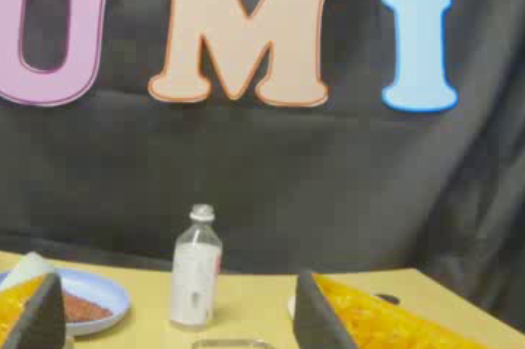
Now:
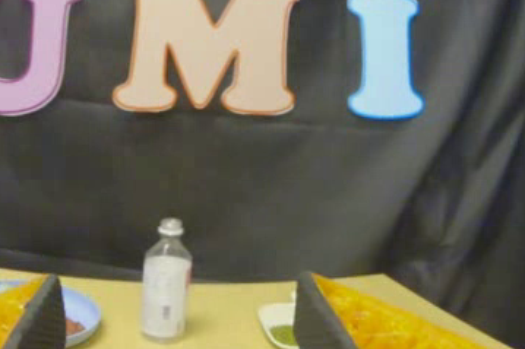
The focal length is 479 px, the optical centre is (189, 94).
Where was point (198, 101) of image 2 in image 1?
[232, 92]
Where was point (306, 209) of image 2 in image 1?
[339, 201]
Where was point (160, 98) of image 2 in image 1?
[195, 89]
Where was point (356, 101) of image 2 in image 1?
[390, 94]
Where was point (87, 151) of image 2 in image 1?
[122, 140]
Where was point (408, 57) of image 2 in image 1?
[442, 50]
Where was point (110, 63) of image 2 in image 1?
[145, 55]
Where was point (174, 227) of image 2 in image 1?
[205, 212]
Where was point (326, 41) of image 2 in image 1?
[361, 34]
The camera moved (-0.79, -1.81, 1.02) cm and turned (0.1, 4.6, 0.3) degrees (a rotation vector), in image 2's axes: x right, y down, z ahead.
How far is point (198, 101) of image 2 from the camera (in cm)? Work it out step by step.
Same point in image 1: (232, 92)
Lens distortion: small
Corrected for the turn = (232, 92) rotated by (-0.1, -4.6, -0.3) degrees = (193, 93)
Parallax in y = 93 - 101 = -8 px, too small to triangulate
Depth by eye: about 95.6 cm
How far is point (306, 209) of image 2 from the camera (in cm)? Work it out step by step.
Same point in image 1: (339, 201)
Lens distortion: too large to triangulate
Depth by eye: about 97.4 cm
